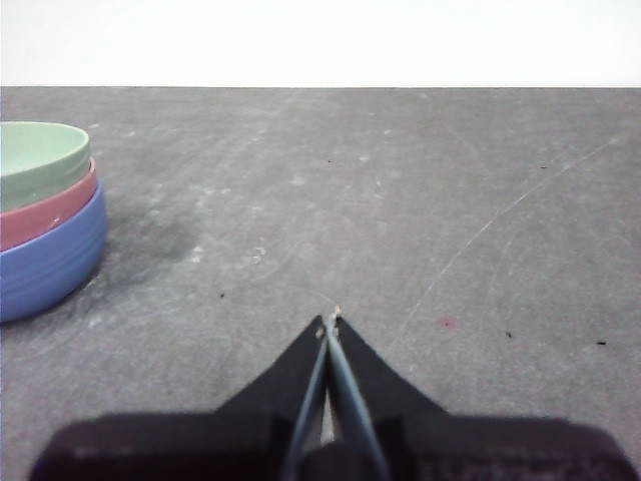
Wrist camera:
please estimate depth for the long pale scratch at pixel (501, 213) 39.7 centimeters
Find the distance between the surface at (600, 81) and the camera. 68.0 centimeters
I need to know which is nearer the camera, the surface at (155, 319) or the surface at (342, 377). the surface at (342, 377)
